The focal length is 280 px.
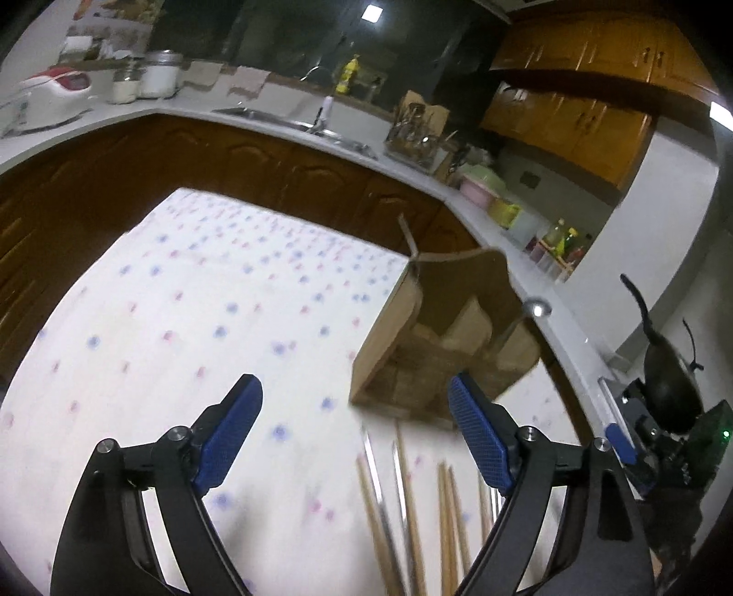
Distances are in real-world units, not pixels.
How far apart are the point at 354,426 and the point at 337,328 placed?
0.128m

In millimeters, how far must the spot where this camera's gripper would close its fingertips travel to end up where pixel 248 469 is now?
135

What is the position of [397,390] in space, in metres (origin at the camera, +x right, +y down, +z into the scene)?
(0.041, 0.083, 0.252)

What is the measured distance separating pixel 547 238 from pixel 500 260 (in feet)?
3.765

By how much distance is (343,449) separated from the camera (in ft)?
0.748

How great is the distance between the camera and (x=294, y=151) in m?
1.043

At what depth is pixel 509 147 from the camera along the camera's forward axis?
1.543m

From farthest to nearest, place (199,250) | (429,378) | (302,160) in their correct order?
(302,160) → (199,250) → (429,378)

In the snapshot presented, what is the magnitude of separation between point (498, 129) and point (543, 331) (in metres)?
1.346

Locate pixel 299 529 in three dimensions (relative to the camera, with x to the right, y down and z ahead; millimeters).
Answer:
(-40, 171, 159)

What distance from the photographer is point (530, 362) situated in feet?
0.733

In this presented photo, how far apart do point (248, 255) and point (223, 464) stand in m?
0.346

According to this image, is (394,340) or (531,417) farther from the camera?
(531,417)

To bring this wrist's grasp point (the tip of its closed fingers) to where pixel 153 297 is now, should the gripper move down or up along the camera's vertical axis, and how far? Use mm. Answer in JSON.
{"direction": "up", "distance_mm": 39}

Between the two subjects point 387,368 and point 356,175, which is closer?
point 387,368

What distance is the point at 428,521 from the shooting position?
19.4cm

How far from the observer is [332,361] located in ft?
0.991

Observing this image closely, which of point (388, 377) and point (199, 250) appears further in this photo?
point (199, 250)

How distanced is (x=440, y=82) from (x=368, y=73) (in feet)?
1.587

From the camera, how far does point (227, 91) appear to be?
3.949 feet

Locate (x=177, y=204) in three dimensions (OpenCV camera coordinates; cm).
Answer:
(-30.3, -16.7, 39.9)

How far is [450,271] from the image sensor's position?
0.793ft

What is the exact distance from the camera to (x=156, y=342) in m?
0.221

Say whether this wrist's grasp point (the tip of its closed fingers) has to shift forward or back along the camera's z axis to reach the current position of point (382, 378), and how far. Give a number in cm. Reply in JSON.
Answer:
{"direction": "forward", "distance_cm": 11.2}

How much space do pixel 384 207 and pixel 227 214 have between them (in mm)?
906

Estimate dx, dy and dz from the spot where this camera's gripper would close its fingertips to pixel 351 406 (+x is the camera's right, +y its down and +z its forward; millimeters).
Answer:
(-2, 69, 137)

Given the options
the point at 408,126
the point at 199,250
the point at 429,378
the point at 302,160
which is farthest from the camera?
the point at 408,126
